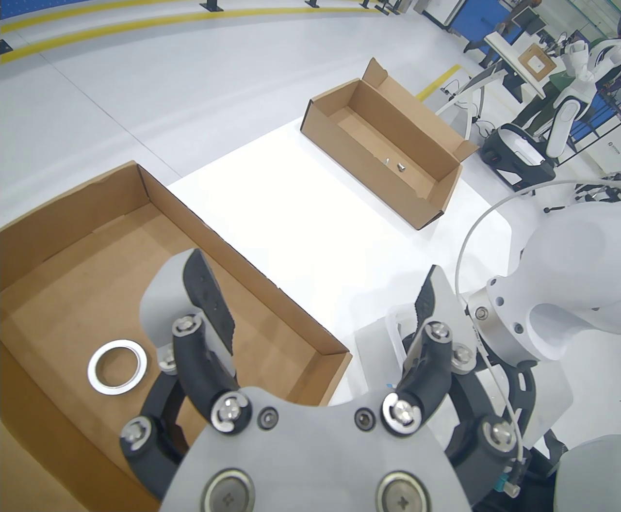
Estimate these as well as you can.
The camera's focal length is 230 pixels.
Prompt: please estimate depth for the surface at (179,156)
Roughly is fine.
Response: The scene depth at the surface at (179,156) is 1.1 meters.

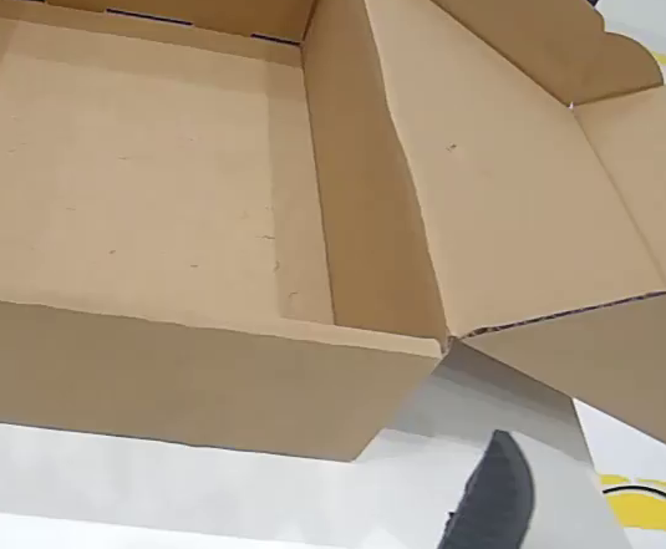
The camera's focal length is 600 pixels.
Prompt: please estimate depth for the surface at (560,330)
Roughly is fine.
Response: The scene depth at the surface at (560,330) is 0.2 meters.

